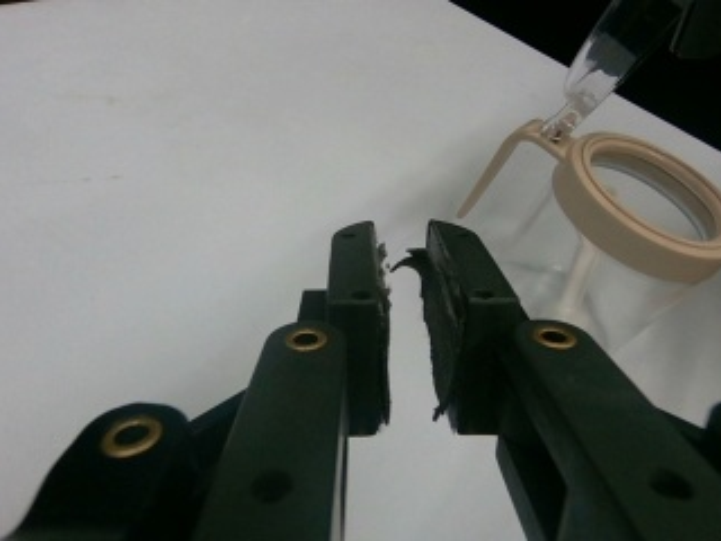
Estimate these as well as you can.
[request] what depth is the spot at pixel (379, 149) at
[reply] 33.9 centimetres
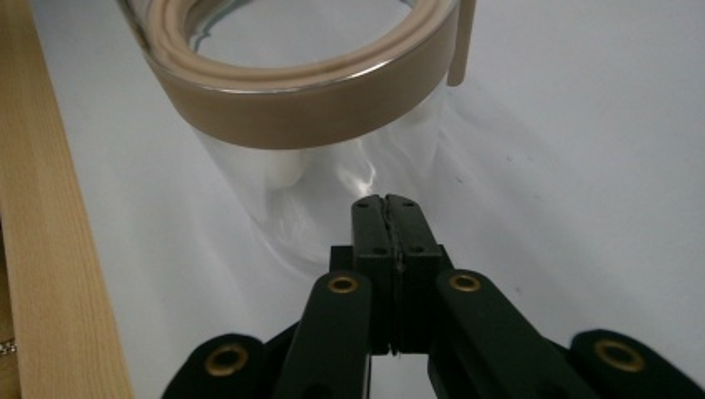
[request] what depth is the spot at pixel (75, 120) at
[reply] 19.7 centimetres
